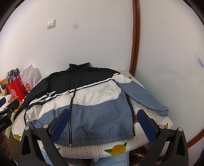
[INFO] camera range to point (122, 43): 65.5 centimeters
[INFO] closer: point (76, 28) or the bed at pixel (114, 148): the bed at pixel (114, 148)
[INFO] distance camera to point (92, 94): 43.7 centimeters
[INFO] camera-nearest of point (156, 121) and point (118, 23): point (156, 121)
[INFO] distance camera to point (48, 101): 37.2 centimeters
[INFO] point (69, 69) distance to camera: 69.8 centimeters
